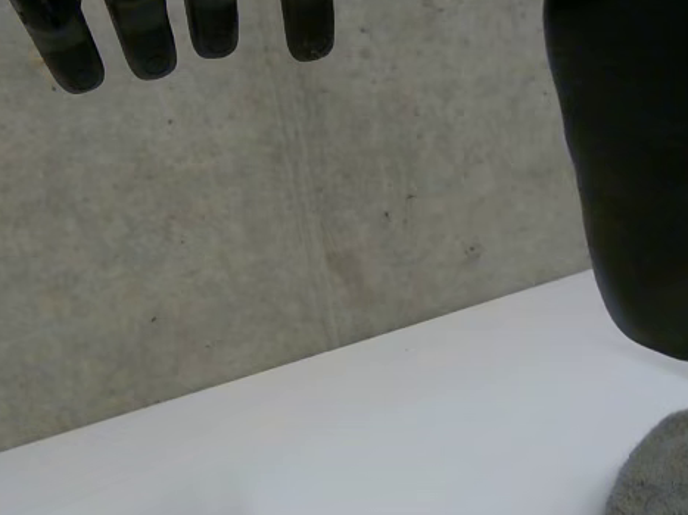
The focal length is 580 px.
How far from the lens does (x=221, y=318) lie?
2.276 feet

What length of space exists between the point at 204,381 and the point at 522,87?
0.56m

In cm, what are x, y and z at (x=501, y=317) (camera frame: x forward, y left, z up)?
(74.9, -20.1, -7.6)

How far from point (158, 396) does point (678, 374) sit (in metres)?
0.56

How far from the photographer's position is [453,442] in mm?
525

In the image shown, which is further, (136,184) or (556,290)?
(556,290)

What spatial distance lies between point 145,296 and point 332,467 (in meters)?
0.30

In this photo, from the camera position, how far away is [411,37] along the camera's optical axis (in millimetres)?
712

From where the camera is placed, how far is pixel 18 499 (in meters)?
0.54

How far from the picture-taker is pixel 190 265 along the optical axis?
0.67 metres

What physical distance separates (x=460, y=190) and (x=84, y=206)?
0.46 metres

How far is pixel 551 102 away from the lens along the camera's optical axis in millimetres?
795

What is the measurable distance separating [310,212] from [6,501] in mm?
433

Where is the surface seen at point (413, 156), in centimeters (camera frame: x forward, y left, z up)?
(74.0, -8.8, 12.9)

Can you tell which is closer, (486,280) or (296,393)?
(296,393)

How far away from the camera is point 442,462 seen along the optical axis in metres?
0.50

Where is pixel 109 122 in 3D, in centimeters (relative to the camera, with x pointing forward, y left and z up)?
(61.6, 25.6, 14.7)

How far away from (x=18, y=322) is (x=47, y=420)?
11.8 centimetres

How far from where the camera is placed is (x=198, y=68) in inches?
25.05

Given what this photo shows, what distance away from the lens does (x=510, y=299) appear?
80.0 cm
